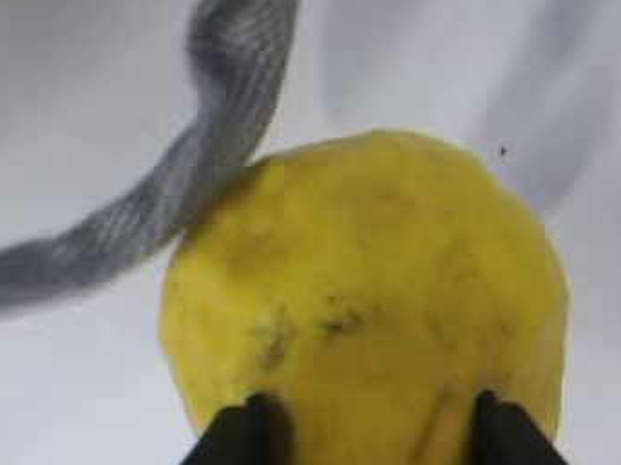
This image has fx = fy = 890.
[INFO] camera-to-pixel [531, 35] distance: 21.4 cm
[INFO] the yellow pear @ [368, 313] depth: 11.0 cm
[INFO] pixel [496, 270] z distance from camera: 11.9 cm
[INFO] sensor-to-pixel [509, 444] distance: 10.0 cm
[INFO] depth to pixel [348, 78]: 22.6 cm
[INFO] pixel [498, 125] camera distance: 21.8 cm
